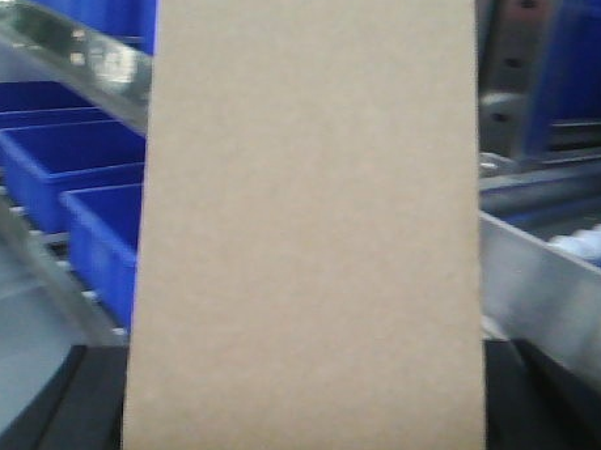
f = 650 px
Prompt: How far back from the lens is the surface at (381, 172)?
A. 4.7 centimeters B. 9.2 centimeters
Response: B.

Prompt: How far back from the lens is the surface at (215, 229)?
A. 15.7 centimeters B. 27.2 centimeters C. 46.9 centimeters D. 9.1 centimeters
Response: D.

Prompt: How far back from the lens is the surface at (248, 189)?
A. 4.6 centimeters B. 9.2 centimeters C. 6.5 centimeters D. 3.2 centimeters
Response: B.

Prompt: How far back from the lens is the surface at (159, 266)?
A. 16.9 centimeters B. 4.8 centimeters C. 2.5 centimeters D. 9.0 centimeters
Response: D.

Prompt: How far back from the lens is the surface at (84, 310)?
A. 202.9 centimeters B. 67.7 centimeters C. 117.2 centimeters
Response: C.

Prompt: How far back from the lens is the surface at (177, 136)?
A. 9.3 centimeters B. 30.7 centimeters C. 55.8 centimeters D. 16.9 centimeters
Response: A.

